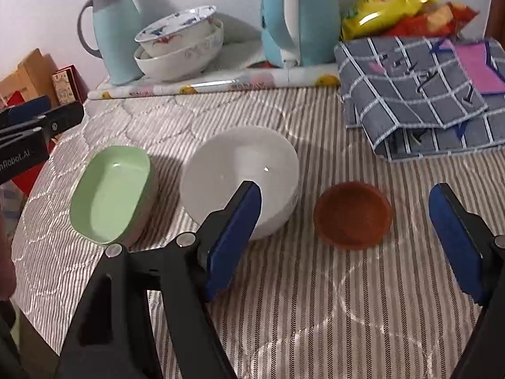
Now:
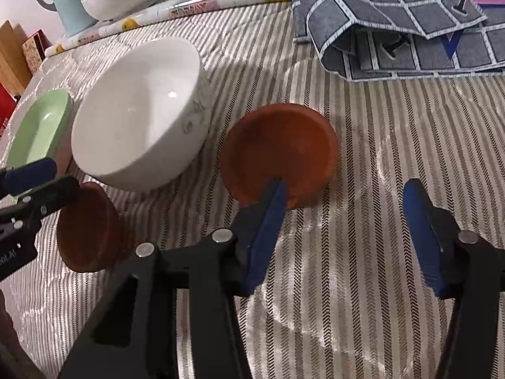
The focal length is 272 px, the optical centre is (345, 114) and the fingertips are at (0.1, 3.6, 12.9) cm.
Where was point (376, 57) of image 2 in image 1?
[408, 143]
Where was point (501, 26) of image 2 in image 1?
[498, 111]
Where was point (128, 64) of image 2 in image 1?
[223, 141]
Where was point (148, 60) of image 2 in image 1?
[241, 140]
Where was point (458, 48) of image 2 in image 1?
[465, 132]
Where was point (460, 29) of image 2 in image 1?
[468, 118]
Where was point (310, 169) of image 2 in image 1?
[373, 226]
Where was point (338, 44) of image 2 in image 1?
[385, 139]
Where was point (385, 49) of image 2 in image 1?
[414, 136]
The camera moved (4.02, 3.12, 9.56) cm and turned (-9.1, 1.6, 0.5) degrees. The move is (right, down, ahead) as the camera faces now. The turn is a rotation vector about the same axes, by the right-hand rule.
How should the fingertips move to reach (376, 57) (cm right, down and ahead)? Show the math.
In image 1: (408, 143)
Lens distortion: small
Corrected for the turn = (408, 143) rotated by (9.1, -1.6, -0.5) degrees = (400, 99)
Shift in y = 99 - 57 = 42 px
Pixels from centre = 99 - 114 = -15 px
Depth = (focal length · move down - pixels from centre · move ahead) / shift = (272 · 3.12 - (-15) · 9.56) / 42 = (848.64 - (-143.4)) / 42 = 992.04 / 42 = 23.6 cm
Right of the camera ≈ 2.8 cm
Down from the camera ≈ -5.1 cm
From the fingertips = (right, down, depth) - fingertips = (2.8, -5.1, 23.6) - (0.1, 3.6, 12.9) = (2.7, -8.7, 10.7) cm
Would the fingertips close on that exact spot? no
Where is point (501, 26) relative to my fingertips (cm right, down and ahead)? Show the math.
In image 1: (498, 111)
Lens distortion: too large to triangulate
Depth ≈ 22.9 cm
Right of the camera ≈ 15.6 cm
Down from the camera ≈ -8.9 cm
From the fingertips = (right, down, depth) - fingertips = (15.6, -8.9, 22.9) - (0.1, 3.6, 12.9) = (15.5, -12.5, 10.0) cm
Would the fingertips close on that exact spot? no
